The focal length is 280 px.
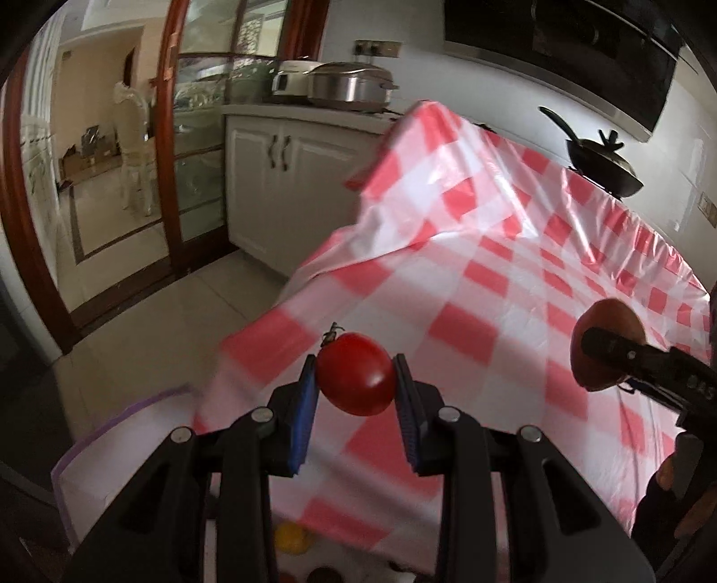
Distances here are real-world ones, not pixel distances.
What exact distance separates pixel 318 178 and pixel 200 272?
0.843m

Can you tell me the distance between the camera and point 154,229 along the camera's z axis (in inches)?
58.06

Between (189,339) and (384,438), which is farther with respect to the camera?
(189,339)

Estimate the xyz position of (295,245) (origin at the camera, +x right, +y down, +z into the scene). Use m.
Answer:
(-0.238, -0.188, 1.033)

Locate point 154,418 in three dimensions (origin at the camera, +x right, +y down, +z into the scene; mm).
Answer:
(-230, 141, 227)

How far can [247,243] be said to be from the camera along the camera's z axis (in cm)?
122.4

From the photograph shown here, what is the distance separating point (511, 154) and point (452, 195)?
287 millimetres

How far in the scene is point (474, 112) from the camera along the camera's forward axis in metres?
0.899

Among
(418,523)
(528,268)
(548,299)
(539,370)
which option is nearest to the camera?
(418,523)

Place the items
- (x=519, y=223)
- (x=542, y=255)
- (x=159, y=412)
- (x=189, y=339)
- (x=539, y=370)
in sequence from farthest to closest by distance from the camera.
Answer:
(x=189, y=339) → (x=519, y=223) → (x=542, y=255) → (x=159, y=412) → (x=539, y=370)

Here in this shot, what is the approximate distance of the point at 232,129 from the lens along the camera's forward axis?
0.931 meters

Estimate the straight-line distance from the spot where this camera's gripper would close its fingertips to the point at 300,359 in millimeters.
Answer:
51

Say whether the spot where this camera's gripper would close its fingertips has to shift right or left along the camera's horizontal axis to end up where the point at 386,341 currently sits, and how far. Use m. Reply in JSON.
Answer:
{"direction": "right", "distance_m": 0.020}

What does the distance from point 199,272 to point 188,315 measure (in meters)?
0.312

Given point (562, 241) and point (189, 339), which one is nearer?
point (562, 241)

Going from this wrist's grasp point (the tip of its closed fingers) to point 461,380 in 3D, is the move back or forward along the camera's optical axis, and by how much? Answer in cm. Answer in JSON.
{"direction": "forward", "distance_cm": 4.5}

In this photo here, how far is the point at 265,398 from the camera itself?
0.142m

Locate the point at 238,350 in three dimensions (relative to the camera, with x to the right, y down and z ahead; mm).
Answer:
(-76, 36, 161)

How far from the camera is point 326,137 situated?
722mm

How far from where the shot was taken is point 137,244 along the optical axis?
1.323 m

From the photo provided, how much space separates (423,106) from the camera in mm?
261

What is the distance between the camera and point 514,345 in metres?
0.212

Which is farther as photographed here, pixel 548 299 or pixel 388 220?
pixel 548 299

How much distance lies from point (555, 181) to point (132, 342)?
4.757 ft

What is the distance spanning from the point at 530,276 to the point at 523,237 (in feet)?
0.574

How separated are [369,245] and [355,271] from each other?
0.028m

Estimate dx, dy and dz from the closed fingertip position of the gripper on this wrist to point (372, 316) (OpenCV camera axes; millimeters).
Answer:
(12, -18, 79)
